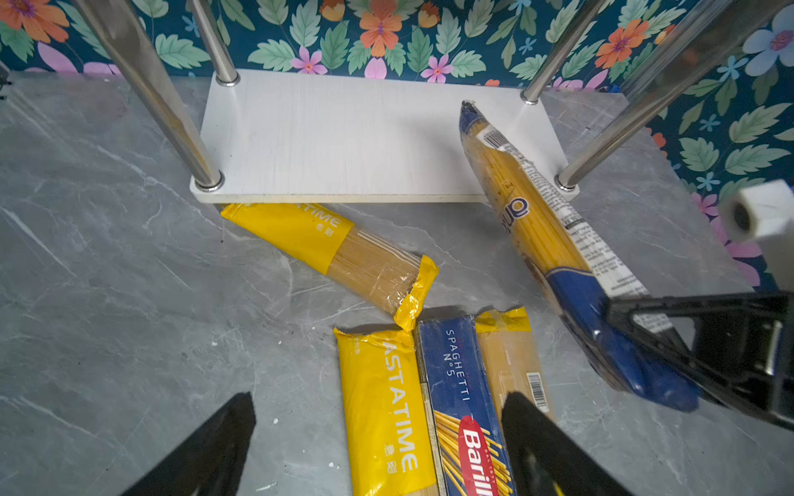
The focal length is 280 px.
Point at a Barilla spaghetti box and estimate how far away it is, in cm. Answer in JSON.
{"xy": [475, 463], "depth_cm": 26.2}
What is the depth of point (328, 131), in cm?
36.6
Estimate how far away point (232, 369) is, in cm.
30.1
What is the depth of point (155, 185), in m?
0.374
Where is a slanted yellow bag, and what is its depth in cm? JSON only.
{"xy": [393, 469], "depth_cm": 26.2}
